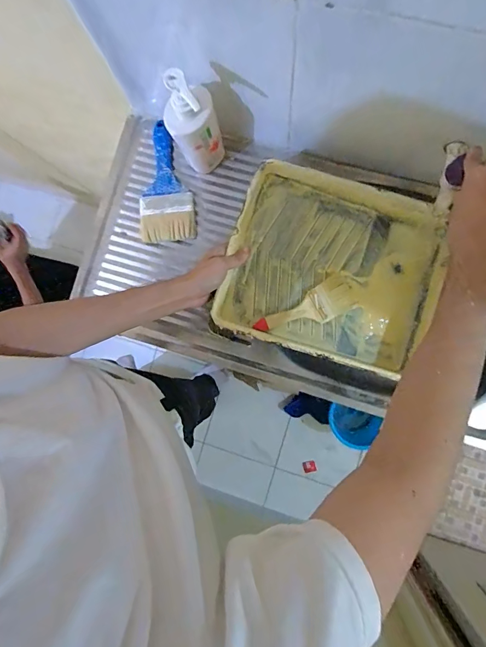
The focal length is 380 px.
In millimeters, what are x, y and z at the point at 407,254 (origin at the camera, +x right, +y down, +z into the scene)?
(281, -117, 652)

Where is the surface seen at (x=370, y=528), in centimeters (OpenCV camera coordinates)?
(9.8, 15.7, 29.3)

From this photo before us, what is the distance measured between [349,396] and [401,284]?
0.693ft

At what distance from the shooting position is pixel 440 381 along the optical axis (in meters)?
0.358

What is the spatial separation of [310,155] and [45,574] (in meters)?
0.666

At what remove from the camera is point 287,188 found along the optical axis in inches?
24.93

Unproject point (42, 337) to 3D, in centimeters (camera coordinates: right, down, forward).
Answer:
(-25.5, 1.8, 48.8)

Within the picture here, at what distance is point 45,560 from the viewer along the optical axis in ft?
0.716

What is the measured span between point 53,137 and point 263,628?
3.723 ft

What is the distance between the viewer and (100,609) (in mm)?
219

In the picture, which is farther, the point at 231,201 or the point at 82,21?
the point at 231,201

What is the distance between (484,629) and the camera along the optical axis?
1027mm

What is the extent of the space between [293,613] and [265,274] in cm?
47.3

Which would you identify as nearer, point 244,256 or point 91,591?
point 91,591

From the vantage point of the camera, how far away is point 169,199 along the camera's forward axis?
68.2 centimetres

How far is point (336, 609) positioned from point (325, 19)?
0.521m

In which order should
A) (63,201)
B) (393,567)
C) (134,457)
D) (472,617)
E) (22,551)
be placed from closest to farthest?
(22,551) → (393,567) → (134,457) → (472,617) → (63,201)

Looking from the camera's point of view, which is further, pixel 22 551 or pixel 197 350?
pixel 197 350

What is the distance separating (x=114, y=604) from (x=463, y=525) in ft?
5.379

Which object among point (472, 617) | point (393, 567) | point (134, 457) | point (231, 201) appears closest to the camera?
point (393, 567)

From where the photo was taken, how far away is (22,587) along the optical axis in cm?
19.8

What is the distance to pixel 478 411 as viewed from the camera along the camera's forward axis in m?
0.637

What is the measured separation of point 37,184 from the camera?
62.34 inches
